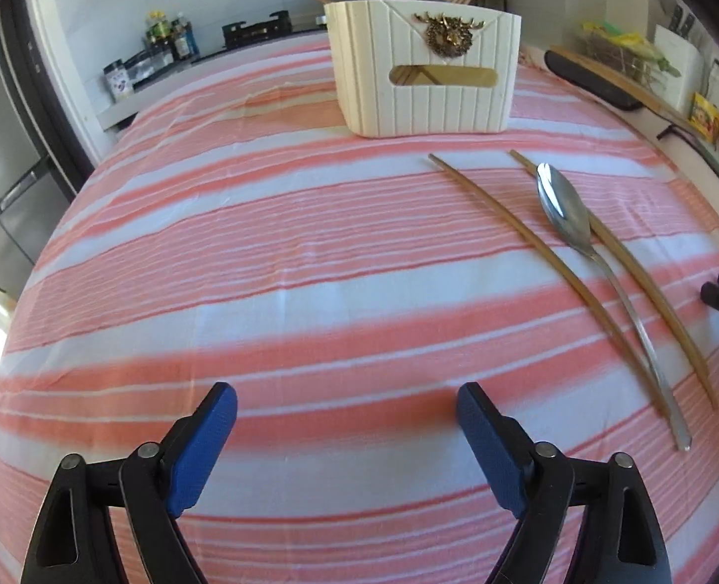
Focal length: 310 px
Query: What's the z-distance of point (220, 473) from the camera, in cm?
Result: Around 10.0 cm.
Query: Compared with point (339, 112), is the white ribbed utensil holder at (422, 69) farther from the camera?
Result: no
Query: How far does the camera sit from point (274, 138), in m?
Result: Approximately 0.255 m.
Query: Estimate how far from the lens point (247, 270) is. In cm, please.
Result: That's 16.2 cm.
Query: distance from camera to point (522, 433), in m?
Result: It's roughly 0.075 m from the lens.
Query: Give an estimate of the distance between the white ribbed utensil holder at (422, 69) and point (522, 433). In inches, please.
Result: Estimated: 9.7 in.
